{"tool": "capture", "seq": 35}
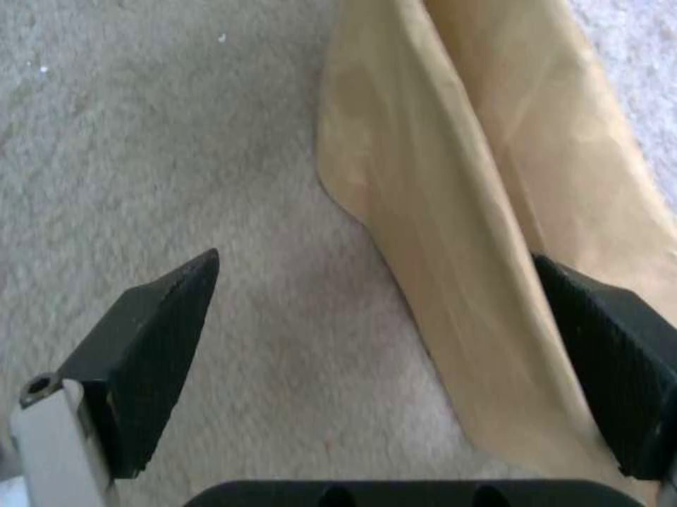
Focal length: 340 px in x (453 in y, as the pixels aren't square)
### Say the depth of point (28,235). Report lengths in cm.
Roughly 11.8 centimeters from the viewpoint.

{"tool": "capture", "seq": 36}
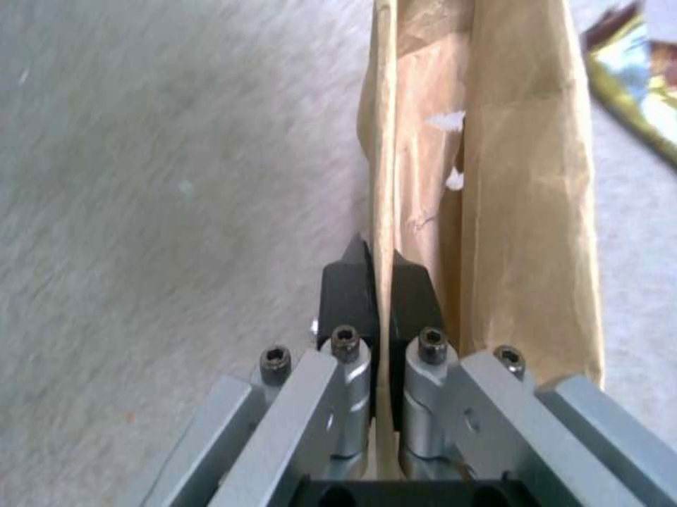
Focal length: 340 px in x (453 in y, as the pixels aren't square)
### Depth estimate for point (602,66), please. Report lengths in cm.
Close to 33.2 centimeters.

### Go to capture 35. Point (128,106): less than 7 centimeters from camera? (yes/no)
No

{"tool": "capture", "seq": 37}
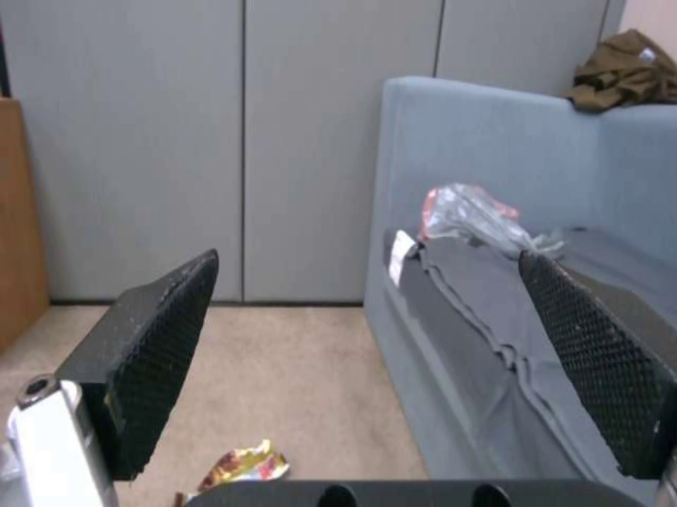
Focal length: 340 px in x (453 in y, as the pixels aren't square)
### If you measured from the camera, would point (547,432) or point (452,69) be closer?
Going with point (547,432).

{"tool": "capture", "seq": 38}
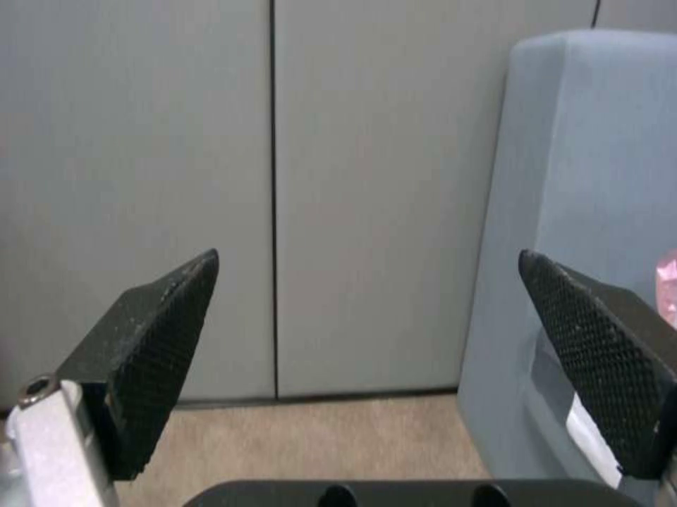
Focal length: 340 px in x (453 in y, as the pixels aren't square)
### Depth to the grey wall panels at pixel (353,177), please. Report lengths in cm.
Around 63.6 centimeters.

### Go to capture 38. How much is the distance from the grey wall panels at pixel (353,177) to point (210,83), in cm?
~26.8 centimeters

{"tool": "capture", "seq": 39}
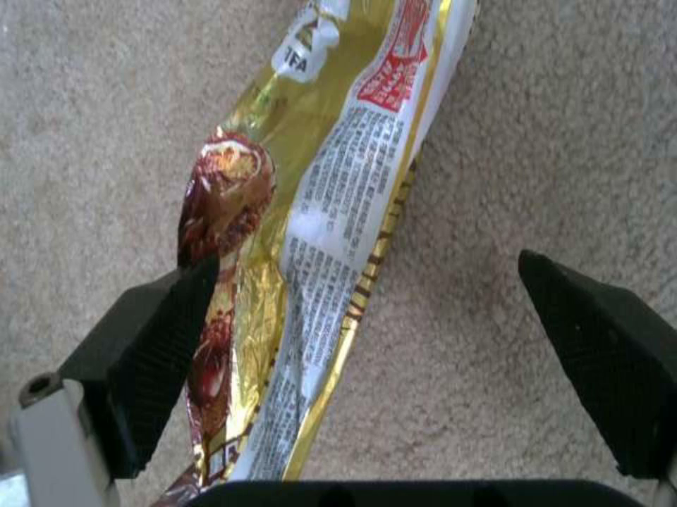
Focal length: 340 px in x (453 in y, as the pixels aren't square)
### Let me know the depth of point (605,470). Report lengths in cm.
Maybe 12.6 centimeters.

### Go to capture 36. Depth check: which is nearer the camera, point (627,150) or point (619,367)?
The nearer one is point (619,367).

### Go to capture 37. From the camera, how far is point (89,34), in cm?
The camera is 91.1 centimeters from point (89,34).

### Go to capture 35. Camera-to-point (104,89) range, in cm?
13.1 centimeters from the camera.

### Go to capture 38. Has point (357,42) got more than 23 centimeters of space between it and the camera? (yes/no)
Yes

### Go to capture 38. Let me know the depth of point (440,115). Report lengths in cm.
Roughly 61.9 centimeters.

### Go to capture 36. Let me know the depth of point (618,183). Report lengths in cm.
It's 30.5 centimeters away.

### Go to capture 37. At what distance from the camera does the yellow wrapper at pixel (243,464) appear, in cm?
67.3 centimeters from the camera.

